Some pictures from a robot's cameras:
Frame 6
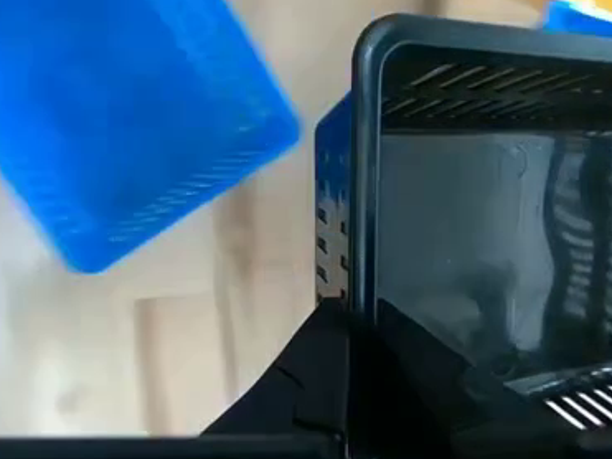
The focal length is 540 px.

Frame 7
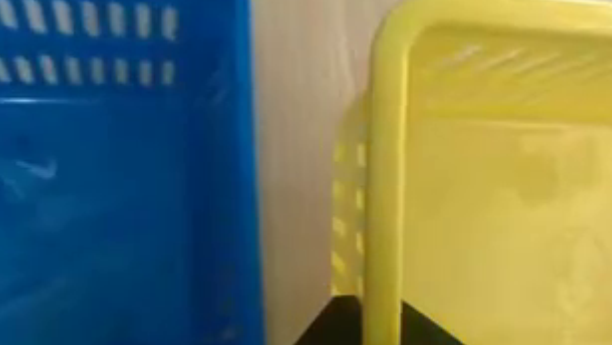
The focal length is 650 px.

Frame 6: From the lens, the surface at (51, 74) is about 26cm away.
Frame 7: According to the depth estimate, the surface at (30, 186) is 19cm from the camera.
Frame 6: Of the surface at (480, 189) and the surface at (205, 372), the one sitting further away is the surface at (205, 372).
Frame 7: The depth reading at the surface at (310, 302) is 20cm.
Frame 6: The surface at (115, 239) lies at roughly 23cm from the camera.
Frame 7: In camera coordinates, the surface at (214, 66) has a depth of 18cm.
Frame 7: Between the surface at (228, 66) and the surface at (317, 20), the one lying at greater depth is the surface at (317, 20).
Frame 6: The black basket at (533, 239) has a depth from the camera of 18cm.
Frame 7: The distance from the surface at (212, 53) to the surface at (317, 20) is 6cm.
